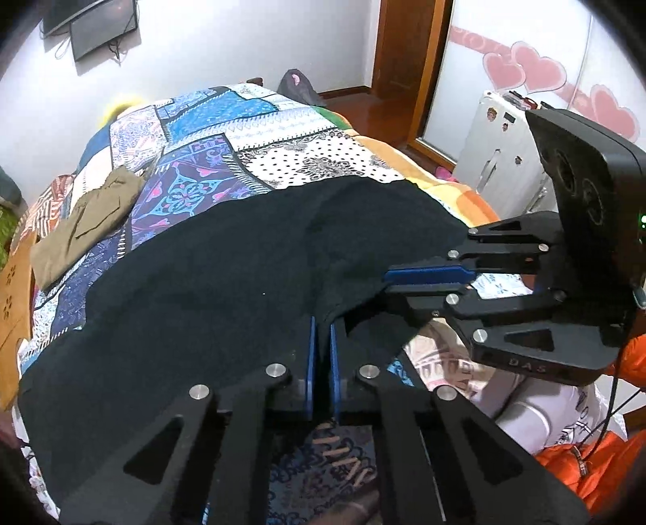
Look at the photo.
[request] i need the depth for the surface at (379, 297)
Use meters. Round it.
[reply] 0.14 meters.
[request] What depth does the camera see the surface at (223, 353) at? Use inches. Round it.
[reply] 5 inches.
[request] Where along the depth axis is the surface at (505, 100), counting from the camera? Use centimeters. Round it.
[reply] 57 centimeters.
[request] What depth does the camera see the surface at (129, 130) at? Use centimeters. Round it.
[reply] 48 centimeters.
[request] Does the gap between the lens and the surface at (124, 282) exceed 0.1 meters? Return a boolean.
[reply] True
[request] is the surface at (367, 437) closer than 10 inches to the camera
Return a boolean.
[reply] True
